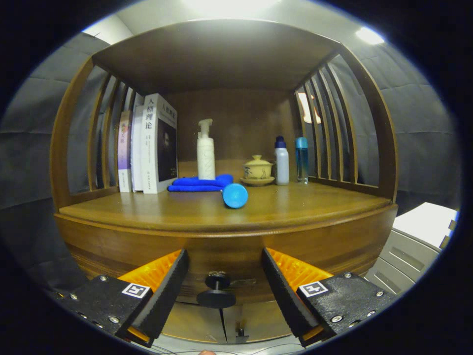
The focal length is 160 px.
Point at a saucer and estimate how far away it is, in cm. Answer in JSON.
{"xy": [253, 181], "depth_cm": 37.8}
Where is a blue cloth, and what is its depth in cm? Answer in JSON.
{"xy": [185, 184], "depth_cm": 35.1}
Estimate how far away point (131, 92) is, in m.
0.348
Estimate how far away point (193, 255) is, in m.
0.141
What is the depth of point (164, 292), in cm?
7.4
